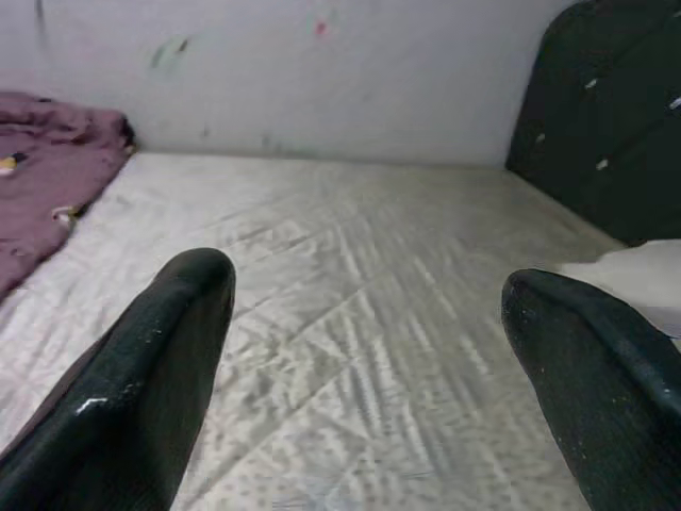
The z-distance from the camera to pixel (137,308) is 2.9 in.
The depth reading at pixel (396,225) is 41.9 in.
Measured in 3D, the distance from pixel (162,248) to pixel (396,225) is 21.1 in.
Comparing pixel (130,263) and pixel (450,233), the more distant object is pixel (450,233).
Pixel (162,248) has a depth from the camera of 33.6 in.
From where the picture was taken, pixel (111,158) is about 45.6 in away.
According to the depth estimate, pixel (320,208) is 43.2 in from the camera.
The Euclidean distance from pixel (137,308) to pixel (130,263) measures 31.7 in.
